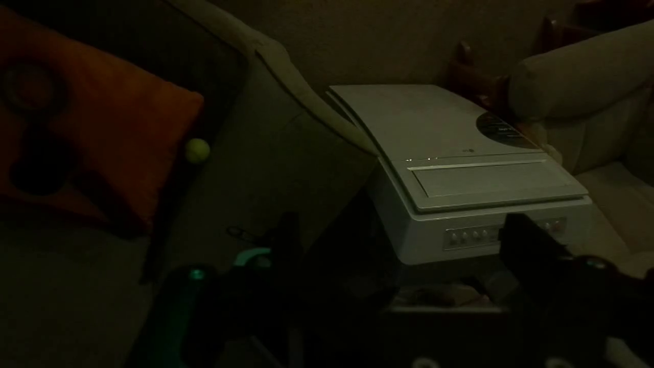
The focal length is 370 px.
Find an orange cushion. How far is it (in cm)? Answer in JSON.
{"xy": [113, 117], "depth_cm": 74.6}
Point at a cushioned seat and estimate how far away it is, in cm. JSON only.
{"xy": [587, 82], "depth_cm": 109.7}
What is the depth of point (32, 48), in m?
0.67
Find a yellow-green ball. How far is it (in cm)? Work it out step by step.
Pixel: (197, 151)
Endpoints: (185, 151), (210, 151)
Size in the image = 210 − 185 = 25 px
Actual size ≈ 5.7 cm
Depth = focal length × actual size ÷ size in the image = 370 × 5.7 ÷ 25 = 84.4 cm
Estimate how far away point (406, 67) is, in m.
1.36
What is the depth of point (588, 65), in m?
1.07
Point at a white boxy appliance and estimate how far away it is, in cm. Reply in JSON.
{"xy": [460, 153], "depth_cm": 91.8}
